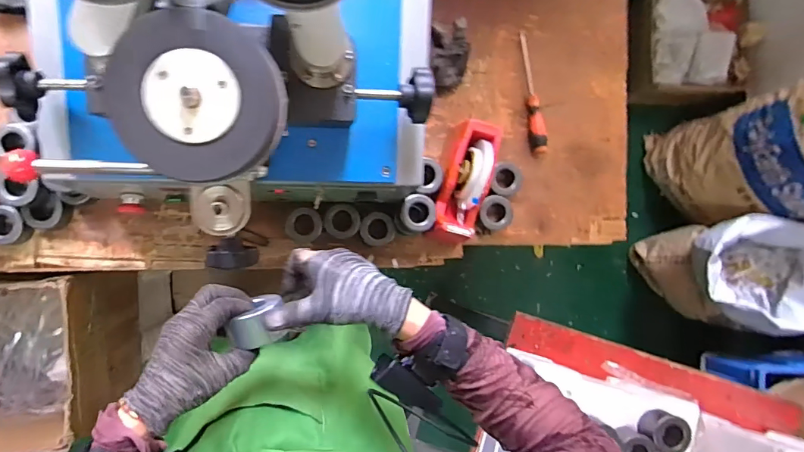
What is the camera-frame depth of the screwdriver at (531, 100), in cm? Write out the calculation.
Edge pixels: (520, 31), (540, 154)
Physical span parallel to the image plane ~ 22.6 cm
Apparent span = sqrt((540 - 520)**2 + (154 - 31)**2) = 125 px
Focal length ~ 440 px
Distance = focal length * physical span / apparent span = 440 * 22.6 / 125 = 79.6 cm
